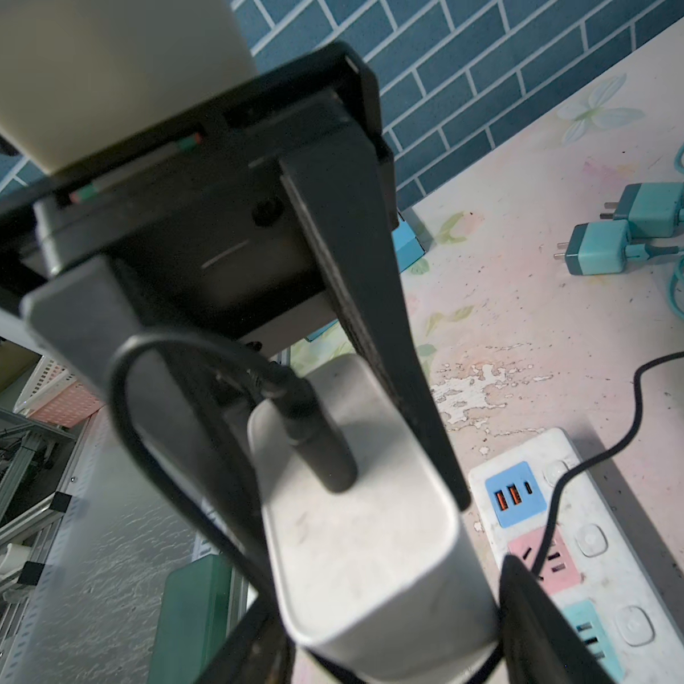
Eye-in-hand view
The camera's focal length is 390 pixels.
When listing objects in order starting from the image's left edge, does the power strip come after or before the gripper? Return JSON. -> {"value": "after"}
When swapping the power strip and the white plug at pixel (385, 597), which object travels toward the right of the frame: the white plug or the power strip? Return JSON. -> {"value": "the white plug"}
Which side of the white plug is the midpoint between the white plug and the blue USB block at pixel (517, 500), left or right? Return JSON. -> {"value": "right"}
If the true camera distance of the white plug were mistakenly recorded as the distance of the power strip, would the recorded value for the power strip be too high or too low? Return JSON. -> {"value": "too low"}
If you stood where the camera is, facing the same way, which way, right or left, would you turn your head to look straight at the blue USB block at pixel (517, 500)? Return JSON. -> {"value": "right"}
If the camera's view of one object were obstructed by the other after lining them up, which would be getting obstructed, the white plug or the power strip? Return JSON. -> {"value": "the power strip"}
